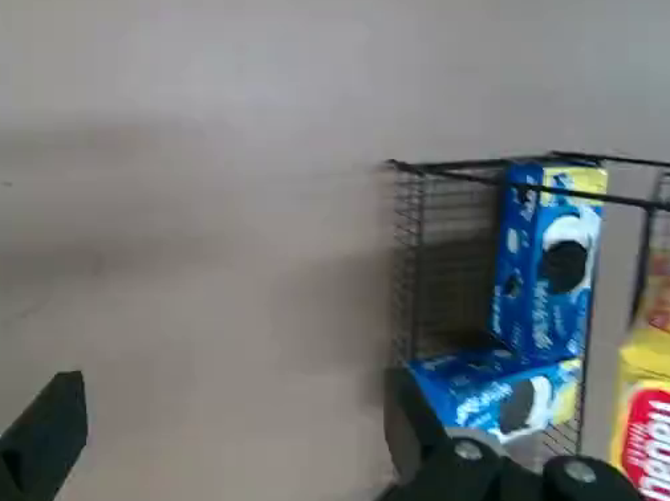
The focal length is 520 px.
I need to center on the box at 548,229. Shift left or right? right
What distance along the pointing axis separates the jaws from the box at 548,229? [mm] Leave out the unit. 291
What advance is still needed to bring the fingertips level with the red label at 657,443? [mm] Leave out the unit. 62
